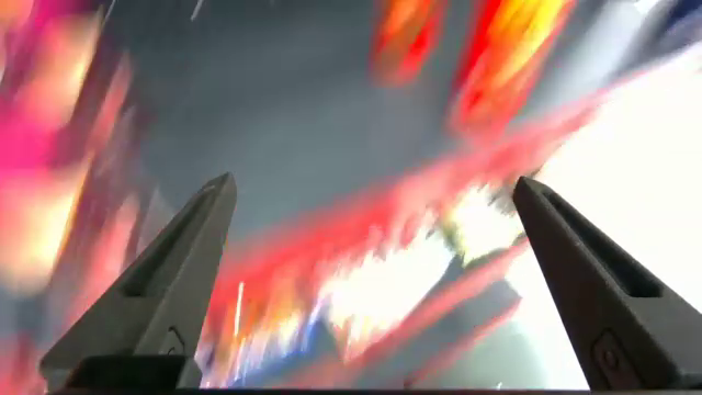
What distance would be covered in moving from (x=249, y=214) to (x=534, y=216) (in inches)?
8.80

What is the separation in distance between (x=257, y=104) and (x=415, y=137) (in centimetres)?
17.0

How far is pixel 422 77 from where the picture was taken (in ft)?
1.372

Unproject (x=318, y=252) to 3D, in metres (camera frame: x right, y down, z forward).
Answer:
(-0.025, 0.040, 0.286)

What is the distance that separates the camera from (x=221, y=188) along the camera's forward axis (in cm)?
11.5

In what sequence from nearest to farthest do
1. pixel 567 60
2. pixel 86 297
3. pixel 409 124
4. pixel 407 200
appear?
pixel 86 297
pixel 407 200
pixel 409 124
pixel 567 60

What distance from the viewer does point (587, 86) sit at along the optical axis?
0.396 meters

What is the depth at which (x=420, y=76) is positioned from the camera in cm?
41.8

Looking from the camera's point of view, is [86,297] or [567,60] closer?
[86,297]

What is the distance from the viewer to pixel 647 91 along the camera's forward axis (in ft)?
1.425

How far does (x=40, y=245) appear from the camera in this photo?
0.552ft

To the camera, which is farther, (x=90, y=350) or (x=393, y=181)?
(x=393, y=181)

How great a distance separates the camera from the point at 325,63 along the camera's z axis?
1.426ft

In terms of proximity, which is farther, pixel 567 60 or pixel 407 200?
pixel 567 60

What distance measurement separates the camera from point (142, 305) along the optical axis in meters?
0.075

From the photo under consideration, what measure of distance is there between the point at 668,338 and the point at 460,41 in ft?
1.530

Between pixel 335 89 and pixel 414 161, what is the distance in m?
0.137

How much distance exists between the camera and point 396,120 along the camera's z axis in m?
0.371

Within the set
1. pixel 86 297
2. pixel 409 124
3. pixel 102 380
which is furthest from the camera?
pixel 409 124

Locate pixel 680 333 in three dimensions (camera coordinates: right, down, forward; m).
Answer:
(0.062, 0.025, 0.068)

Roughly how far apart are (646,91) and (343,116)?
374 millimetres

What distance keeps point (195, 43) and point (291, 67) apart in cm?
12.2

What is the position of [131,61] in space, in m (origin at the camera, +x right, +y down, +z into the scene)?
(-0.250, -0.161, 0.406)
